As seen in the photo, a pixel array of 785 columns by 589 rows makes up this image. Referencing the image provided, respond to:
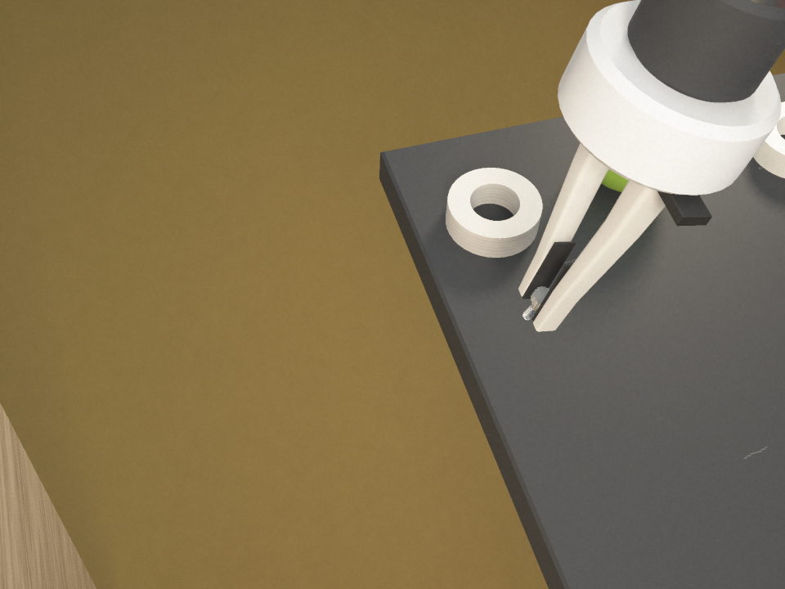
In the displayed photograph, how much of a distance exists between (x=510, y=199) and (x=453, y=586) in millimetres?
843

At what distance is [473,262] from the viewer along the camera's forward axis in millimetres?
643

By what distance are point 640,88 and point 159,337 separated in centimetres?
131.0

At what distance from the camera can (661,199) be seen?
41.0 centimetres

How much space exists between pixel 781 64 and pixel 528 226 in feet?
5.358

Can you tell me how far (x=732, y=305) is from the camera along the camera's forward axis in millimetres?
630

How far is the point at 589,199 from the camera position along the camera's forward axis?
47.8 centimetres

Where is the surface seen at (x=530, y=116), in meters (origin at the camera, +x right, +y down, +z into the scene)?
(0.261, -0.337, 1.934)

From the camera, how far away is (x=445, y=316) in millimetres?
630

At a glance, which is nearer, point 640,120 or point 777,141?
point 640,120

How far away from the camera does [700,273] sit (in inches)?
25.36

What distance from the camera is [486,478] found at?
4.829ft

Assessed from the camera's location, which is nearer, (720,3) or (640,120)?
(720,3)

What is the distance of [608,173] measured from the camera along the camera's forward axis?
0.654 metres

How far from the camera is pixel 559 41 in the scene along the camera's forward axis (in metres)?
2.072

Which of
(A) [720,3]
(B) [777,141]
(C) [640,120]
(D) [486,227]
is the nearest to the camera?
(A) [720,3]

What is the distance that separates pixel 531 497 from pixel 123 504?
100.6cm

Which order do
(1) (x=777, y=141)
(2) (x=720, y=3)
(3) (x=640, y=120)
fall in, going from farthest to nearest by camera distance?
(1) (x=777, y=141), (3) (x=640, y=120), (2) (x=720, y=3)

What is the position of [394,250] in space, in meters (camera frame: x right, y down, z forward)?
(0.003, -0.074, 1.723)

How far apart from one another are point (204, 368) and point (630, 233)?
1.200m

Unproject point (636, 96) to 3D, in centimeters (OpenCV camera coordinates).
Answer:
(9.0, -7.3, 37.9)

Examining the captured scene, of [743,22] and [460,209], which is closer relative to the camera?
[743,22]

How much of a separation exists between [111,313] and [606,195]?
1115mm
